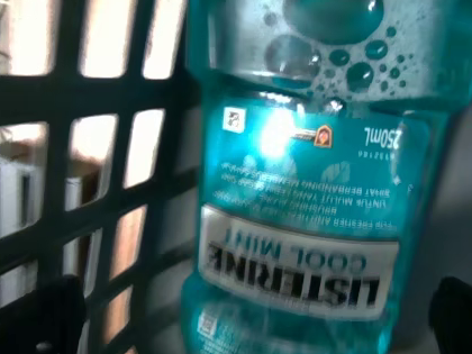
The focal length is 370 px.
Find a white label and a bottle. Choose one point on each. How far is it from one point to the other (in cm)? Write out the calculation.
White label: at (311, 275), depth ≈ 10.2 cm
Bottle: at (336, 50), depth ≈ 8.4 cm
Difference across the image ≈ 5.7 cm
Depth difference = 10.2 - 8.4 = 1.8 cm
Total distance = sqrt(difference across the image^2 + depth difference^2) = sqrt(5.7^2 + 1.8^2) = 6.0 cm
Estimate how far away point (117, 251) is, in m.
0.120
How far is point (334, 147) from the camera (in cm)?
9.2
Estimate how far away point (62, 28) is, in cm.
7.4
